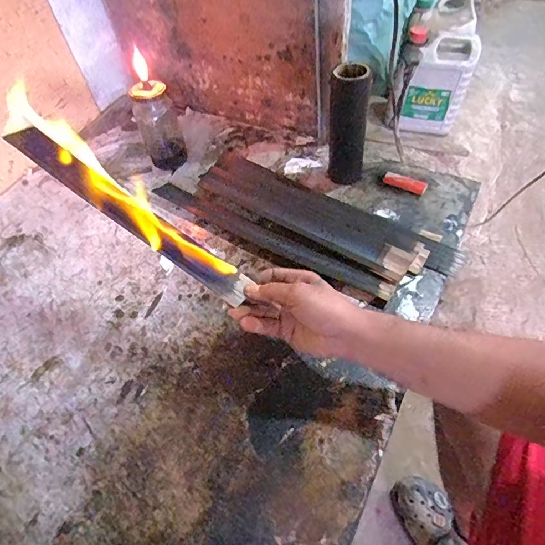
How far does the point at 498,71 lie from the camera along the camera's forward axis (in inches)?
49.42

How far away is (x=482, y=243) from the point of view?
1072mm

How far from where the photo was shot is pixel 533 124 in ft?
3.900

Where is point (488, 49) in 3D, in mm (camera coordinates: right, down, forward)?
(676, -696, 1291)

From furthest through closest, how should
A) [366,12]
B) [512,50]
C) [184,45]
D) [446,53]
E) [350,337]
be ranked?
[512,50], [366,12], [446,53], [184,45], [350,337]

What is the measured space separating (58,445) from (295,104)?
0.623 metres

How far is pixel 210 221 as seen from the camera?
0.654 metres

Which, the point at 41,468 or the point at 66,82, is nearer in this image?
the point at 41,468

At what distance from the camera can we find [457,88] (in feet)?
3.216

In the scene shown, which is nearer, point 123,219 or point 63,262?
point 123,219

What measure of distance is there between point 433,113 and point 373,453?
0.887m

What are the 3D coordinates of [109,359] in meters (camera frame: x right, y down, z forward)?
(-0.209, 0.111, 0.530)

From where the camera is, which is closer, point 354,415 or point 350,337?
point 350,337

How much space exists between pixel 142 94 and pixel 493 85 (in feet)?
3.458

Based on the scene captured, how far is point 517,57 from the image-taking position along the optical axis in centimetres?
128.3

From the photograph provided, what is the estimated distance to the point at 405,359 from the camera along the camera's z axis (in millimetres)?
404

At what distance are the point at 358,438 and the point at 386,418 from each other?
0.129ft

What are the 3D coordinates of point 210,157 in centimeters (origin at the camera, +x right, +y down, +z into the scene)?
(-11.4, -21.3, 76.2)

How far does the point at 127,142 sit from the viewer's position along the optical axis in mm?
795

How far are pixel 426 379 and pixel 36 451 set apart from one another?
0.432 m

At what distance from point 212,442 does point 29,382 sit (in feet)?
0.836

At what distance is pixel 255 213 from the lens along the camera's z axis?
0.638 metres

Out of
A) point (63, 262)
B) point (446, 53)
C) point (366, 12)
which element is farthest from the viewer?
point (366, 12)
